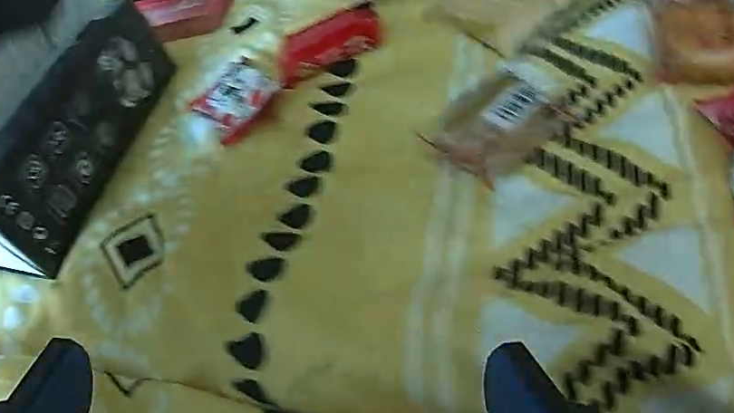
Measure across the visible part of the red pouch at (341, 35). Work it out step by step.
True size ≈ 6.5 cm
Opposite edges: (279, 65), (378, 19)
Size in pixels = √((378 - 279)² + (65 - 19)²) = 109 px
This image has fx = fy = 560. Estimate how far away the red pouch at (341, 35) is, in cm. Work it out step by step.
Distance = focal length · true size / size in pixels = 560 · 6.5 / 109 = 33.4 cm
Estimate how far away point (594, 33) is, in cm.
24.2
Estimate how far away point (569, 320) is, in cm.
14.9
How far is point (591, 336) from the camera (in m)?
0.140
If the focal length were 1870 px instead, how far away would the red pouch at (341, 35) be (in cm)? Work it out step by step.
Distance = focal length · true size / size in pixels = 1870 · 6.5 / 109 = 111.5 cm
